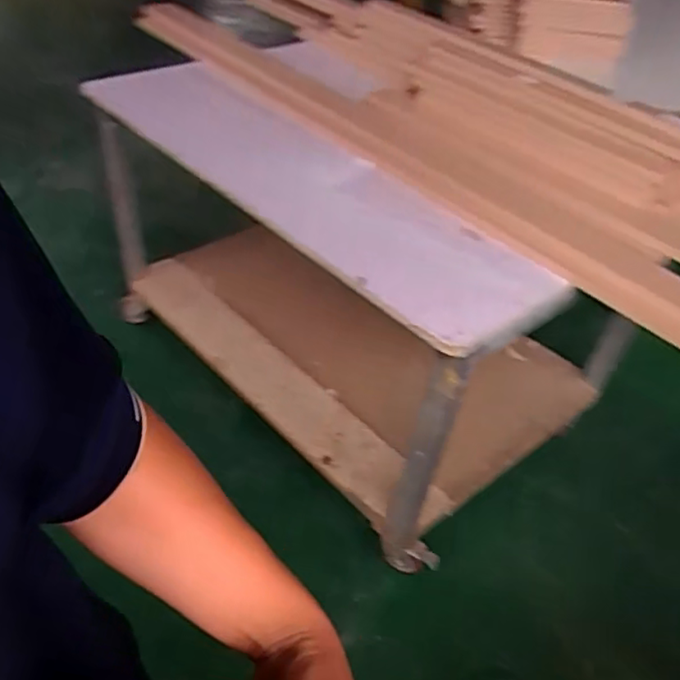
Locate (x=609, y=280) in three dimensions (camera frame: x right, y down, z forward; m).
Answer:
(0.451, -0.096, 1.073)

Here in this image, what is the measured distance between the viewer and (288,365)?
158.7 centimetres

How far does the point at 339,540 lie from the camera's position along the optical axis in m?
1.39

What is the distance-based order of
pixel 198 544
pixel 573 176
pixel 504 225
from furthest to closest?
pixel 573 176
pixel 504 225
pixel 198 544

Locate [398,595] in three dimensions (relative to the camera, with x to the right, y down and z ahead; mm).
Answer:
(127, 563, 1316)

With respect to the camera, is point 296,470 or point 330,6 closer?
point 296,470

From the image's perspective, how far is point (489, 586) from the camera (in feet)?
4.33

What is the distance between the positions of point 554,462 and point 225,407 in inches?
33.94

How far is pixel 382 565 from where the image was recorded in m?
1.35

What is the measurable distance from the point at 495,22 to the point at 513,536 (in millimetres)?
1659

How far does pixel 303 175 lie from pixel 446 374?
510 millimetres

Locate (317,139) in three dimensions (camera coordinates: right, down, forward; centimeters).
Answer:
(-5.3, -44.0, 144.0)

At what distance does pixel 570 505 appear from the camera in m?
1.51

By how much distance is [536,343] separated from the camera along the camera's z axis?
172.9cm

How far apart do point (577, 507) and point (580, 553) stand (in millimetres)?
130

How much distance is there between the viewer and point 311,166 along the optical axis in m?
1.24

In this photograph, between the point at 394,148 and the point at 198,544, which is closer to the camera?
the point at 198,544

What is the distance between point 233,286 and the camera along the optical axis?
1.85 metres

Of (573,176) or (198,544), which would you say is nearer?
(198,544)

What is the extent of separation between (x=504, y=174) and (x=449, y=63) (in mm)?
308

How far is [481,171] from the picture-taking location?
1.38m

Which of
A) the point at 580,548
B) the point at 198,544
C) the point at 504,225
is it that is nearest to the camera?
the point at 198,544

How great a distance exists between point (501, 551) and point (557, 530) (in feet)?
0.54
